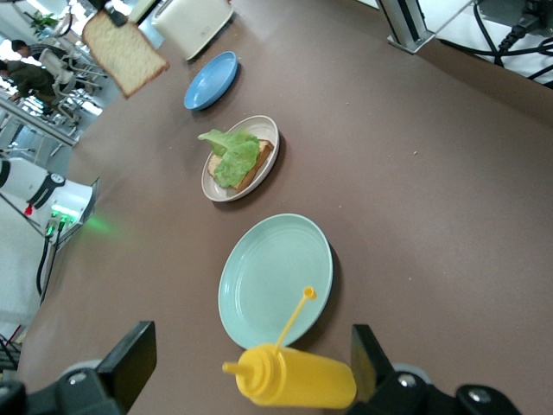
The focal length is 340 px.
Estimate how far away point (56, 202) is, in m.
1.049
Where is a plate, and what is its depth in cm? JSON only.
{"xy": [282, 255], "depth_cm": 49.6}
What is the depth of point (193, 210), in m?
0.715
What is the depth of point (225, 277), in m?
0.528
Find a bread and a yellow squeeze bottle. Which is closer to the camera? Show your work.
Bread: pixel (122, 49), depth: about 77.9 cm
Yellow squeeze bottle: pixel (275, 375), depth: about 26.8 cm
Comparison: 26.8 < 77.9
Answer: yellow squeeze bottle
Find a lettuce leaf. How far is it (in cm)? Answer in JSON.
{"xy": [237, 149], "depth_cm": 63.5}
